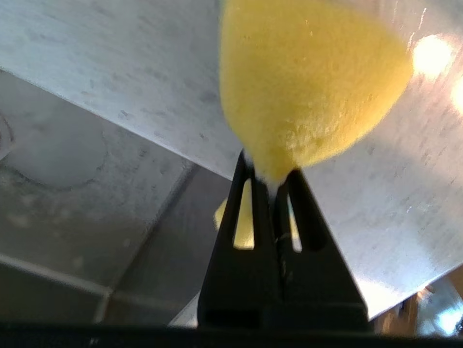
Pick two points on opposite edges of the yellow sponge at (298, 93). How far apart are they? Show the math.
Physical size ≈ 6.1 cm
Opposite edges: (221, 93), (401, 93)
Size in the image = 401 − 221 = 180 px
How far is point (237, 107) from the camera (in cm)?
9.9
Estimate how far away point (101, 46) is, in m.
0.117
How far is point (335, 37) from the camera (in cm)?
9.1
